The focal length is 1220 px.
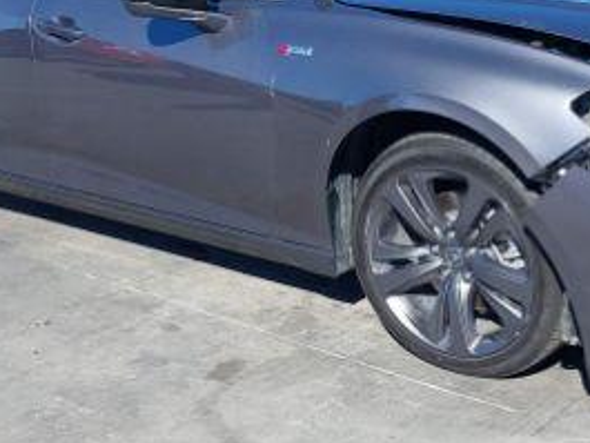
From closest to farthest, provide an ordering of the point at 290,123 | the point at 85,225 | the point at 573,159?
1. the point at 573,159
2. the point at 290,123
3. the point at 85,225

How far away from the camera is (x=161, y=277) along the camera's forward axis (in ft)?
16.0

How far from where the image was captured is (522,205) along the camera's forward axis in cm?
338

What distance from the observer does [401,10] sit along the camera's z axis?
3.75m

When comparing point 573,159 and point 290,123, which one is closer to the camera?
point 573,159

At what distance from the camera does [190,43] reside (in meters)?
4.22

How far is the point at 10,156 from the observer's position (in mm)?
5133

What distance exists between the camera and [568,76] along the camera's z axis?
10.8 feet

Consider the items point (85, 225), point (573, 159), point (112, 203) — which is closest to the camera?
point (573, 159)

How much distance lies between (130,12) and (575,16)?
1.69 meters

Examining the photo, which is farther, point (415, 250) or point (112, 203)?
point (112, 203)

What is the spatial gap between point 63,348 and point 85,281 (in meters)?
0.65

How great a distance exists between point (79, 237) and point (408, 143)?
2.25 metres

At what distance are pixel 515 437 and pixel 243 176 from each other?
4.33 ft

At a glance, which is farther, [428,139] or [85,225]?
[85,225]

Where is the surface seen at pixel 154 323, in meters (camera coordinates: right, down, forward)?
(-0.51, 0.37, 4.44)

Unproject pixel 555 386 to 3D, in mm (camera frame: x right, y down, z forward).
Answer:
(795, 501, 3708)

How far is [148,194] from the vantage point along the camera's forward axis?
4.55 metres

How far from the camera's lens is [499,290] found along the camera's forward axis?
3577 millimetres

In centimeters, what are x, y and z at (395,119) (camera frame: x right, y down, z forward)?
(31, -32, 374)

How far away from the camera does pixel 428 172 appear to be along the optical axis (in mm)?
3641

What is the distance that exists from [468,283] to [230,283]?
1.32m

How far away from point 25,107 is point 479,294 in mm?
2185
